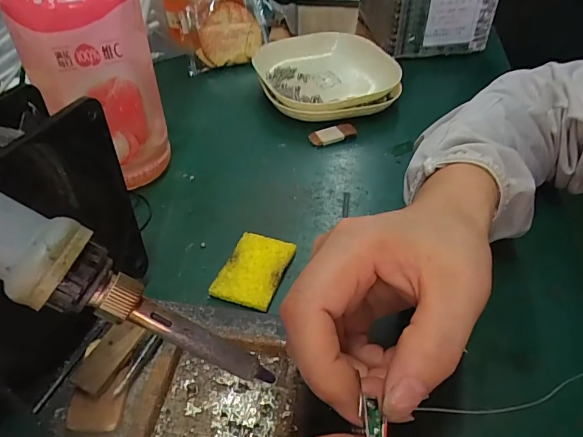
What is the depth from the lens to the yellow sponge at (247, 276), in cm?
28.2
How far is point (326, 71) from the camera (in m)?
0.435
